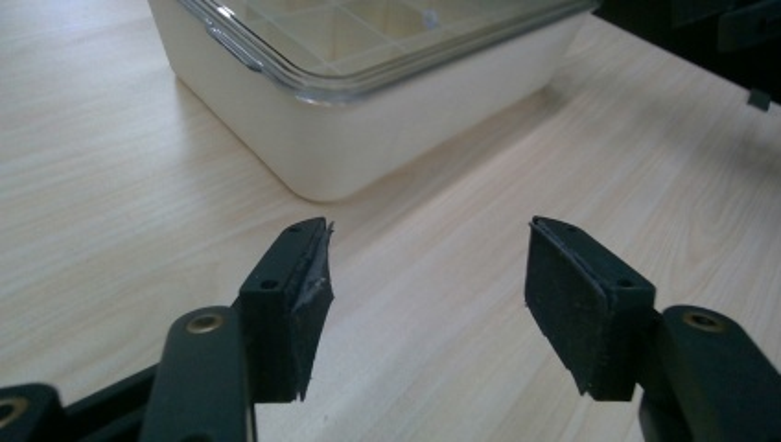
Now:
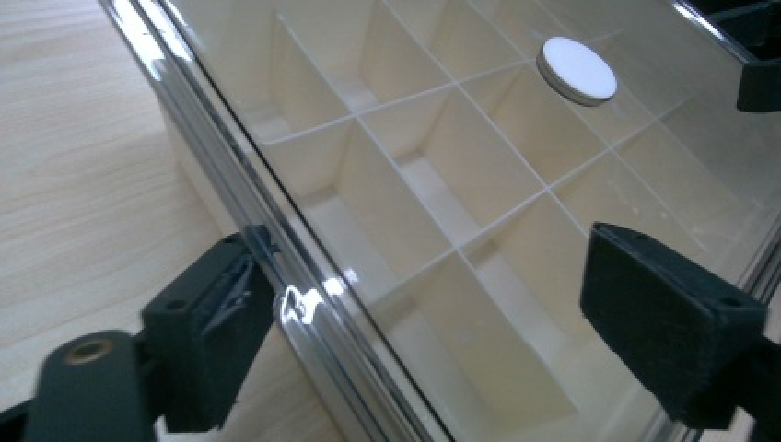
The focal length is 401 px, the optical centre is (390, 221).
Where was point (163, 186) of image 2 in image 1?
[168, 89]
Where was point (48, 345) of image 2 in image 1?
[112, 152]
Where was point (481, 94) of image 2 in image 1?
[362, 18]
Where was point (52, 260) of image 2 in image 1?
[110, 121]
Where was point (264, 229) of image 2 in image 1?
moved
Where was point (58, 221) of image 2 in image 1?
[111, 106]
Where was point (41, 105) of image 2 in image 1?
[95, 60]
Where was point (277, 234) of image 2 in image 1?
moved
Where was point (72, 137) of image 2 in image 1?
[114, 72]
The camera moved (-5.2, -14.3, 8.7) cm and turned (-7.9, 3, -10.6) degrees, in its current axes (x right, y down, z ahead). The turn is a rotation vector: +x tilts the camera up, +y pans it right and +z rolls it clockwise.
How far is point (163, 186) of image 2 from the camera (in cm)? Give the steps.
In image 1: (168, 89)
Lens distortion: small
Without the rotation = (168, 89) rotated by (7.9, -3, 10.6) degrees = (160, -26)
Parallax in y = -26 − 186 = -212 px
Pixels from centre = -26 − 221 = -247 px
Depth = (focal length × move down − pixels from centre × move ahead) / parallax = (401 × (-14.3) − (-247) × 8.7) / (-212) = (-5734.3 − (-2148.9)) / (-212) = -3585.4 / (-212) = 16.9 cm
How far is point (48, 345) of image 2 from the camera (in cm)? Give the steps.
In image 1: (112, 152)
Lens distortion: small
Without the rotation = (112, 152) rotated by (7.9, -3, 10.6) degrees = (91, 32)
Parallax in y = 32 − 345 = -313 px
Pixels from centre = 32 − 221 = -189 px
Depth = (focal length × move down − pixels from centre × move ahead) / parallax = (401 × (-14.3) − (-189) × 8.7) / (-313) = (-5734.3 − (-1644.3)) / (-313) = -4090 / (-313) = 13.1 cm
